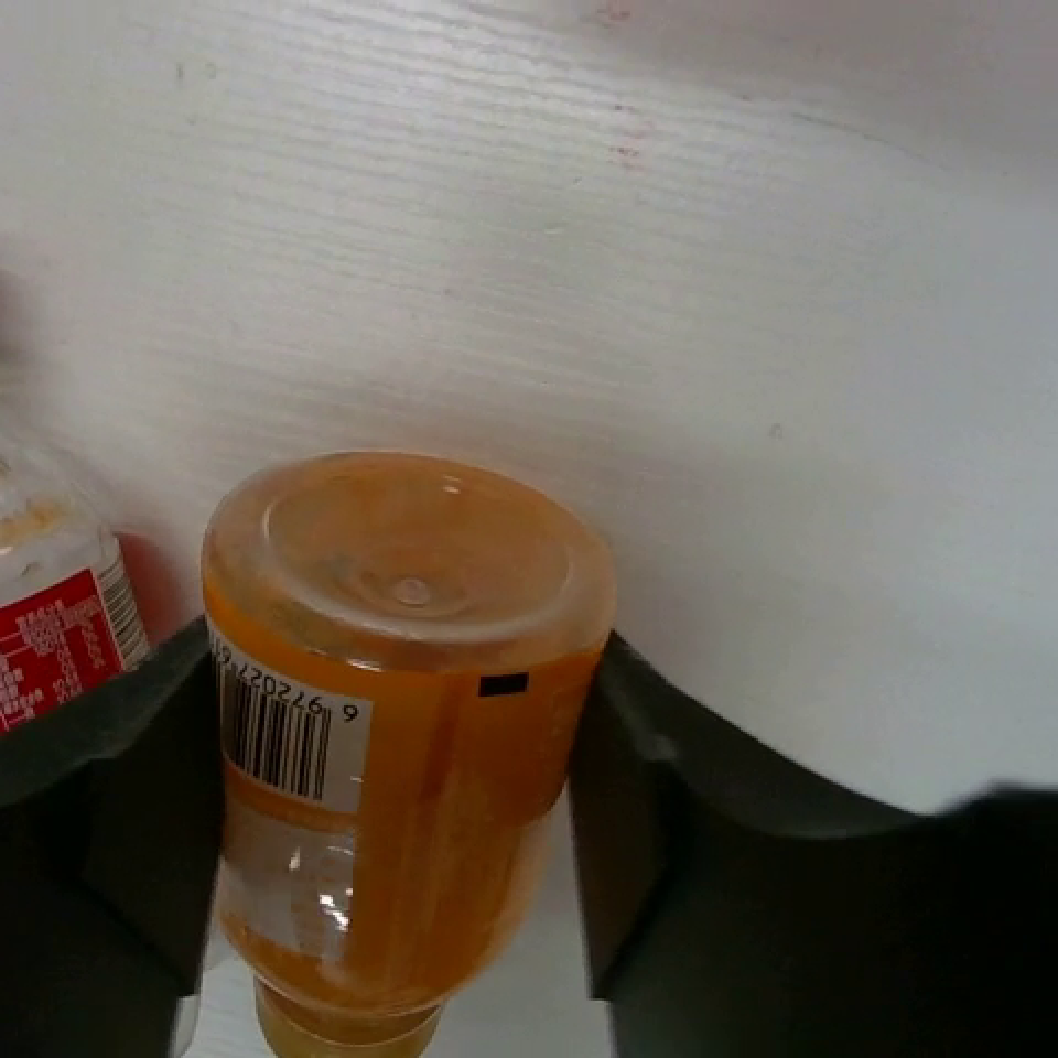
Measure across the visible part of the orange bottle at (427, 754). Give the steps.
True span ~ 5.0 cm
Edge pixels: (223, 754), (569, 754)
Span in pixels = 569 - 223 = 346 px
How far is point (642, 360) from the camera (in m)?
0.159
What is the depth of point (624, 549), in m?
0.170
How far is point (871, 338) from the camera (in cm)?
15.3
